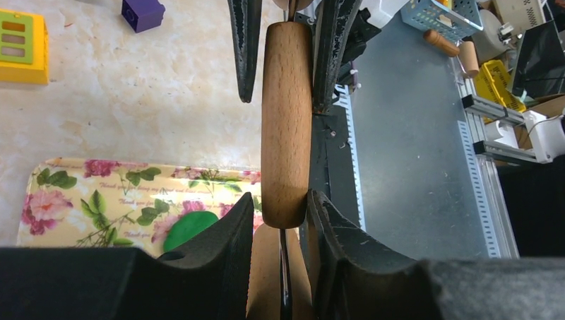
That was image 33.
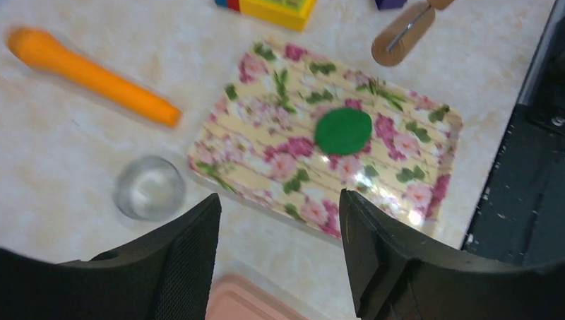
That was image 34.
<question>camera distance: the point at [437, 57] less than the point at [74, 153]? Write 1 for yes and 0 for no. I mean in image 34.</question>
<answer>0</answer>
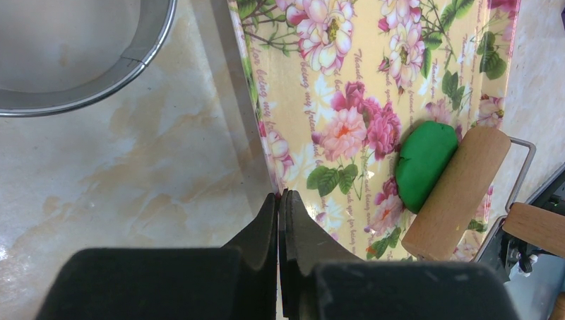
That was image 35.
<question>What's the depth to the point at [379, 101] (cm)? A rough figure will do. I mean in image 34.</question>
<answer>Around 41 cm.</answer>
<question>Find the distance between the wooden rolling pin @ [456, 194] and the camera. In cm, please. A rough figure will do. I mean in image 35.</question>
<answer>Around 20 cm.</answer>
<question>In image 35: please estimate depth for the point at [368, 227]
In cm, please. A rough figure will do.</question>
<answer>Around 21 cm.</answer>
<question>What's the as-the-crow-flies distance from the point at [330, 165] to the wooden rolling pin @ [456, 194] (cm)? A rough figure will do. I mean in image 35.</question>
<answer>Around 10 cm.</answer>
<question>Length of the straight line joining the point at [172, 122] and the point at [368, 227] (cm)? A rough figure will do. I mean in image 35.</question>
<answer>Around 15 cm.</answer>
